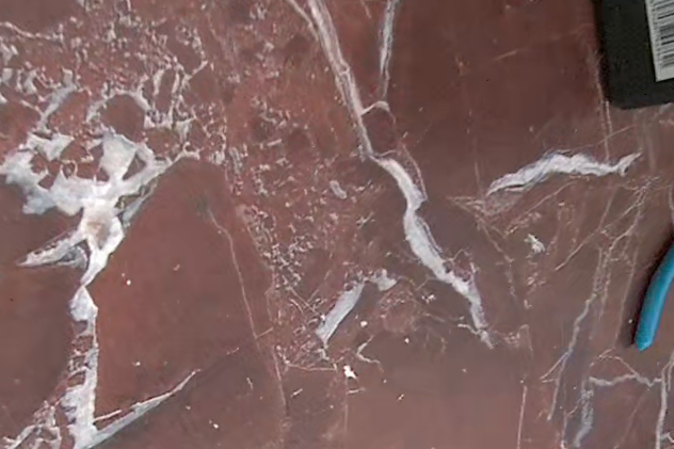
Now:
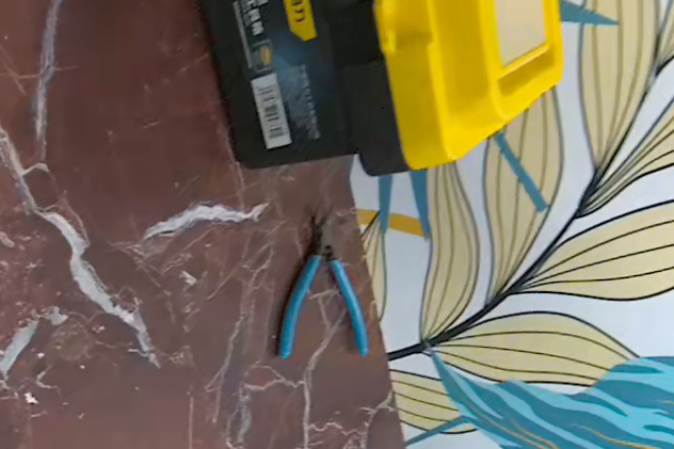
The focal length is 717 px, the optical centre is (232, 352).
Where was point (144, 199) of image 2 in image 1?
[492, 146]
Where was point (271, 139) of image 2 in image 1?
[665, 68]
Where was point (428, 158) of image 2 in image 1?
out of view
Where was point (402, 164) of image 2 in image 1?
out of view
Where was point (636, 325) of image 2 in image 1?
out of view
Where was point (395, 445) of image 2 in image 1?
out of view
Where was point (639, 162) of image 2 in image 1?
out of view
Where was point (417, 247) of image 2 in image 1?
out of view
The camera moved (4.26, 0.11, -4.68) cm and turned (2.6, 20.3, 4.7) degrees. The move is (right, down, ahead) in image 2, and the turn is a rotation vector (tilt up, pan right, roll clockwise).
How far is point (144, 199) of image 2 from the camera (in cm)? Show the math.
Match in image 1: (492, 146)
Lens distortion: small, but non-square pixels can throw off triangulation
Estimated depth ~ 43.4 cm
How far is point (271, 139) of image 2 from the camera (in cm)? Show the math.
Match in image 1: (665, 68)
Lens distortion: small, but non-square pixels can throw off triangulation
Estimated depth ~ 47.4 cm
